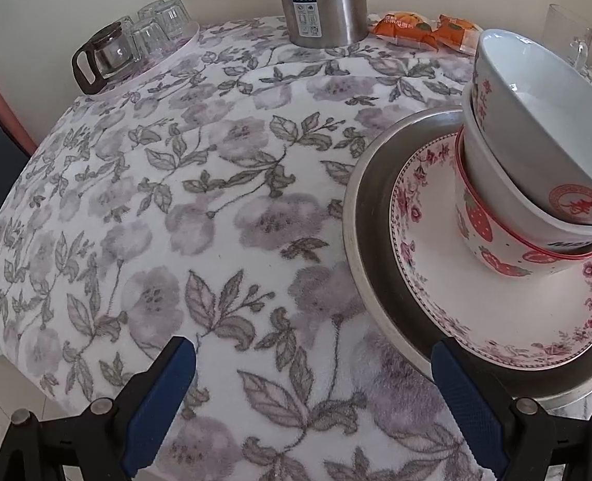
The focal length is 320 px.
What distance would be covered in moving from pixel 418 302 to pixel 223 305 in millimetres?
147

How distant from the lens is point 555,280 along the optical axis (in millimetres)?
172

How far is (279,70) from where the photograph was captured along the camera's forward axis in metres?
0.38

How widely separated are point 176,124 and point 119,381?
0.995 ft

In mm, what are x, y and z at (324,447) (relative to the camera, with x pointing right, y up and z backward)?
(17, -135, -176)

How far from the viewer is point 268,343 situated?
219mm

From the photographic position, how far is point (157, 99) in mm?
421

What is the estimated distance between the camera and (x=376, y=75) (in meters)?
0.34

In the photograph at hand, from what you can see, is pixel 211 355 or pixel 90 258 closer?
pixel 211 355

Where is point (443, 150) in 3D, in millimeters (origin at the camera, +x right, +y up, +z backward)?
(109, 68, -213)

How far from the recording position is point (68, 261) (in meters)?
0.30

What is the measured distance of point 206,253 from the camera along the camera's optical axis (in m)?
0.27

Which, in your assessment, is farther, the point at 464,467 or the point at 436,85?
the point at 436,85

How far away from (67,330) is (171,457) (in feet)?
0.57

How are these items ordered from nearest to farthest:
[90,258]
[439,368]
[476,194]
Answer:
1. [439,368]
2. [476,194]
3. [90,258]

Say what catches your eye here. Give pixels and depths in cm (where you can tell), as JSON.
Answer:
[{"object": "strawberry bowl", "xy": [484, 229], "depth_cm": 14.5}, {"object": "metal plate", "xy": [365, 229], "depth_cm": 18.5}, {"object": "floral-rimmed white plate", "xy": [520, 312], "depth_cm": 16.5}, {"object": "white bowl", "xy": [504, 183], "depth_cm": 11.1}, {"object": "pale blue bowl", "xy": [556, 126]}]

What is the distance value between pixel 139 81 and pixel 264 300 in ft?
1.56

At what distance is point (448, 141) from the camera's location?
0.693ft
